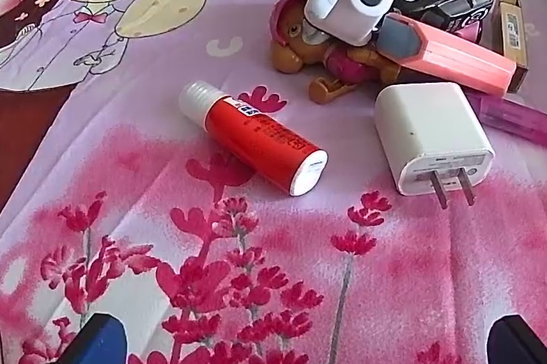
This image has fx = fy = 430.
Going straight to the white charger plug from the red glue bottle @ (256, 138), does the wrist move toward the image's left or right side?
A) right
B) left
A)

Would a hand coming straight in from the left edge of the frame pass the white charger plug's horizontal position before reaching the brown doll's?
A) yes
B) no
B)

